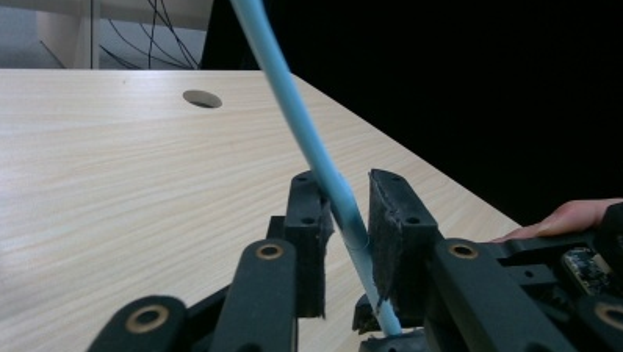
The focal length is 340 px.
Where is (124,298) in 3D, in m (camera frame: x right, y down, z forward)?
(-0.111, 0.073, 0.205)

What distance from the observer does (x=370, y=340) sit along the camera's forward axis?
0.129 m

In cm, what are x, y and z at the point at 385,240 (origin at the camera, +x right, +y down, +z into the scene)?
(1.9, 1.6, 8.6)

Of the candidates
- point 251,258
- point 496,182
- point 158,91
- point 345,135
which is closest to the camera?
point 251,258

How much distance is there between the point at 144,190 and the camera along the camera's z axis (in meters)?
0.281

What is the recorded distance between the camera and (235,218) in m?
0.292

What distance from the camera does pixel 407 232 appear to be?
7.5 cm

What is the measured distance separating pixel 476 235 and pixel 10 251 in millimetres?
432

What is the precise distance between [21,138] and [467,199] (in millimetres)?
511

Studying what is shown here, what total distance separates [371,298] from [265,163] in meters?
0.265

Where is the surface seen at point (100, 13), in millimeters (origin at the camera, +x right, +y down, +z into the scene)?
(-871, -675, 1415)

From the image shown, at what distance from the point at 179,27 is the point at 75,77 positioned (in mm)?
1453

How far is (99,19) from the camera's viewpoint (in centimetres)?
141.0

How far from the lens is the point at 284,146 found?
16.76 inches

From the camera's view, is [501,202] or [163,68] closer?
[501,202]

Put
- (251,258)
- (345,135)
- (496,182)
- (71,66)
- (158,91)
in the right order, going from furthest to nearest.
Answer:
(71,66) > (496,182) > (345,135) > (158,91) > (251,258)

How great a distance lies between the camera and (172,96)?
0.430 metres

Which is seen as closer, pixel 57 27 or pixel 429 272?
pixel 429 272

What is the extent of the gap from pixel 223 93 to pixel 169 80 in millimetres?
71

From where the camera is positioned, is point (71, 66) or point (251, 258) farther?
point (71, 66)

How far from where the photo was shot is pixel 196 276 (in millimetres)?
233

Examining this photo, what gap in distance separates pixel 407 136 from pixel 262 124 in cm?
72.6

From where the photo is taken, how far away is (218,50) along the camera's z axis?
4.756ft
